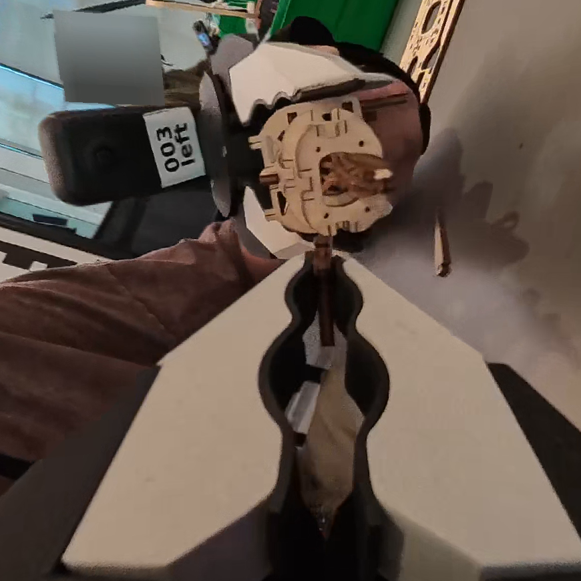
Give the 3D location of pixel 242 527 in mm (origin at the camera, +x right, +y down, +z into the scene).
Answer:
(-6, 30, 68)

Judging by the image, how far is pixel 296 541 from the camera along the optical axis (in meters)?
0.335

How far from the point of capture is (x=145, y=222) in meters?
1.750

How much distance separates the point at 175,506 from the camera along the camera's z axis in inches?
2.78

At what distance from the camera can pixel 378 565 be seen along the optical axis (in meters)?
0.072

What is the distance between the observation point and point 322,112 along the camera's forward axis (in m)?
0.178

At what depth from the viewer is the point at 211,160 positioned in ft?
0.991

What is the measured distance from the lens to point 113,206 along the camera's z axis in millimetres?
1707

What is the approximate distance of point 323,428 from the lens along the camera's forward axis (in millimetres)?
474

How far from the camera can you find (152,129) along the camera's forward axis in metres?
0.297
